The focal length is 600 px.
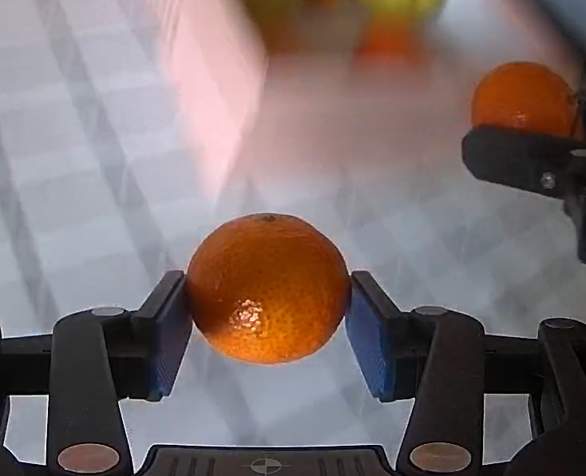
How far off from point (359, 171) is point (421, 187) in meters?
0.040

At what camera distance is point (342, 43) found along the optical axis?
33.5 centimetres

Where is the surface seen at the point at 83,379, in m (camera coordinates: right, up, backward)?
(-0.029, -0.021, -0.080)

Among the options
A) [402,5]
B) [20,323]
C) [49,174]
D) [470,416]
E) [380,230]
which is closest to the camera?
[470,416]

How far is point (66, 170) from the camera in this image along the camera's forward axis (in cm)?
23.0

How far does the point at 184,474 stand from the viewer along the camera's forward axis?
0.204 feet

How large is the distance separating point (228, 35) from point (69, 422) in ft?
0.578

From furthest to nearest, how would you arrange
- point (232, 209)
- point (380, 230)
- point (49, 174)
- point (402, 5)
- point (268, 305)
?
point (402, 5), point (380, 230), point (232, 209), point (49, 174), point (268, 305)

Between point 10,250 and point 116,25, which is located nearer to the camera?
point 10,250

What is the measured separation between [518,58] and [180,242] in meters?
0.228

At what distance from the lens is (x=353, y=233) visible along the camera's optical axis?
0.864ft

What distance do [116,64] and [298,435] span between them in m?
0.189

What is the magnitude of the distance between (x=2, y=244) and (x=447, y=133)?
20.2 cm

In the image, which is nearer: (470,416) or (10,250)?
(470,416)

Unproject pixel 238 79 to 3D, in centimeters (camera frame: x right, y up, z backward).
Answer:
(-2.0, 5.8, -21.4)

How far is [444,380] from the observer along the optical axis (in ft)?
0.273

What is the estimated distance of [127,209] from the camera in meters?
0.231

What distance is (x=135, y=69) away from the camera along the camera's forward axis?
273 millimetres

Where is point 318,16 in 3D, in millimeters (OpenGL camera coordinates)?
(16, 132, -342)

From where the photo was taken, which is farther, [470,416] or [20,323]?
[20,323]

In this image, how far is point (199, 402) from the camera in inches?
7.84

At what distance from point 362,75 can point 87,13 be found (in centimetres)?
16.0

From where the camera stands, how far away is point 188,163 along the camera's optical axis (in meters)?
0.253
